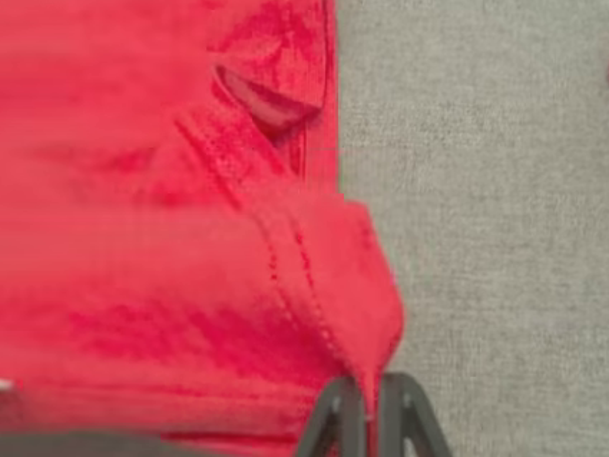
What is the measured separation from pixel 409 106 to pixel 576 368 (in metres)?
0.12

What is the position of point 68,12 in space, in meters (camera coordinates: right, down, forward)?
(-0.091, -0.082, 0.294)

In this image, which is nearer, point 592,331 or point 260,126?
point 592,331

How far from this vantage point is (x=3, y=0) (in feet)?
1.00

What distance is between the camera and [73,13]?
0.962 feet

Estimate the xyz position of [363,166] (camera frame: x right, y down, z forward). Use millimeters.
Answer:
(21, -21, 250)

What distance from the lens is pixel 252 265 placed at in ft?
0.49

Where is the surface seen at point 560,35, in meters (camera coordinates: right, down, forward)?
(0.101, -0.075, 0.287)

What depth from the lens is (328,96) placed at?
0.858 ft

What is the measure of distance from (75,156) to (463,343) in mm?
136

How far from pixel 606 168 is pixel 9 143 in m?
0.20

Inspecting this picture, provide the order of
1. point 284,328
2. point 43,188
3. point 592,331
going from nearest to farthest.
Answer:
point 284,328 → point 592,331 → point 43,188

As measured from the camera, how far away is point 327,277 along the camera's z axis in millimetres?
139

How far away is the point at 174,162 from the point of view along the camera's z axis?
22.9 cm

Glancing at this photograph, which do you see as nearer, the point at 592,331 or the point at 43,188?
the point at 592,331

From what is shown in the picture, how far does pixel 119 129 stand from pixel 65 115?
25 mm

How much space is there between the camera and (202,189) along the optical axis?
221 millimetres

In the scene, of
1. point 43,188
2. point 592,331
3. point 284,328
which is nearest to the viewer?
point 284,328

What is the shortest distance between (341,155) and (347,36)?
2.50 inches

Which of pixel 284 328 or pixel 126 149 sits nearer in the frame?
pixel 284 328

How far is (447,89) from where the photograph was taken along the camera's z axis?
0.27 metres

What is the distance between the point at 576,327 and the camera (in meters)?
0.21
